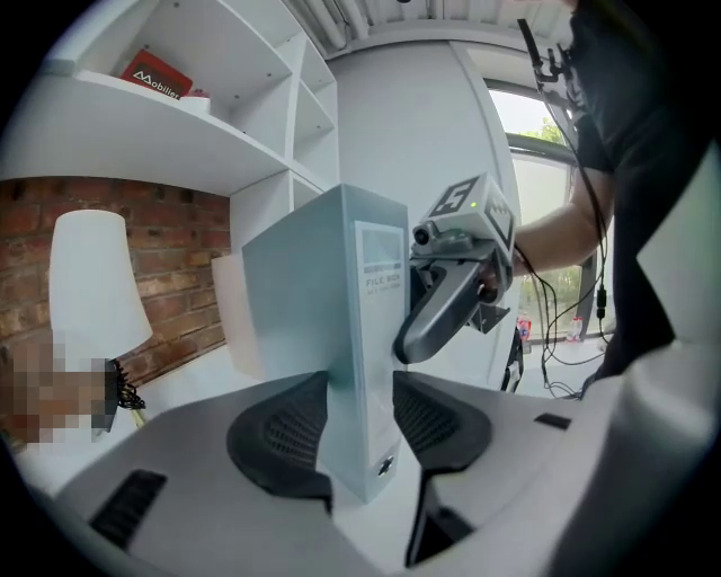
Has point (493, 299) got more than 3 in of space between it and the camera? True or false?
True.
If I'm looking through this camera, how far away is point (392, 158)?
79.2 cm.
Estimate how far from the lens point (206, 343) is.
39.1 cm.
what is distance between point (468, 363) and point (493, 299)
92.5 cm.
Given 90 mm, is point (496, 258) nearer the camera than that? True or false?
False.
